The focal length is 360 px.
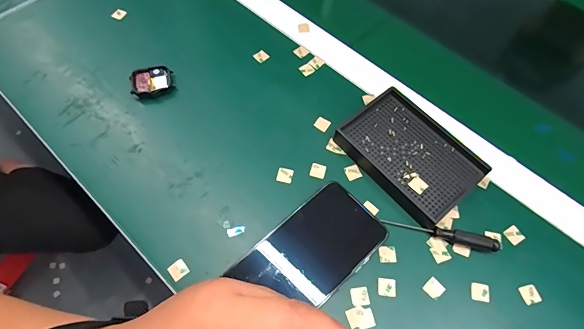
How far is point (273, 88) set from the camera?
0.44 m

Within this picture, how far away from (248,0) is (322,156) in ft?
0.86

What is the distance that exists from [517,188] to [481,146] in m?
0.06

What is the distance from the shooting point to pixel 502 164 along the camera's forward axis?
397 mm

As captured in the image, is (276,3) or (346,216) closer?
(346,216)

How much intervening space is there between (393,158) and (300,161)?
9.7cm

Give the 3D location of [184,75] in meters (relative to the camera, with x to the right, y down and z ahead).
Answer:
(-0.130, -0.107, 0.442)

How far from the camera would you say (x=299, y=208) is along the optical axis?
352 millimetres

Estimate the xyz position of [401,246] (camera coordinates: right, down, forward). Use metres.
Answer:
(0.105, 0.078, 0.350)

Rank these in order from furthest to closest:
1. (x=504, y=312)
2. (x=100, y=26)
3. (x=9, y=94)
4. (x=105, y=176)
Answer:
(x=100, y=26) → (x=9, y=94) → (x=105, y=176) → (x=504, y=312)

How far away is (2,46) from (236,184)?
35.6 cm

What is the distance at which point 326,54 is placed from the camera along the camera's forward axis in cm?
45.8

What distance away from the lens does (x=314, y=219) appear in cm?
34.8

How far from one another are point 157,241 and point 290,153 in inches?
6.31

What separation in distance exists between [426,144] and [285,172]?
15.2 centimetres

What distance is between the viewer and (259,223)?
35.7 cm

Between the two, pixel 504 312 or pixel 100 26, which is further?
pixel 100 26

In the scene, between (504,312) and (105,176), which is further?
(105,176)

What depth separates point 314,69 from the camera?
0.45m

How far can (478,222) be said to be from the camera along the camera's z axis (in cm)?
36.3

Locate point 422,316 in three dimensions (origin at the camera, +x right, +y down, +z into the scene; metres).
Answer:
(0.116, 0.135, 0.324)

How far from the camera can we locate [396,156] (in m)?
0.38

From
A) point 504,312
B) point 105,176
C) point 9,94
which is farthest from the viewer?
point 9,94
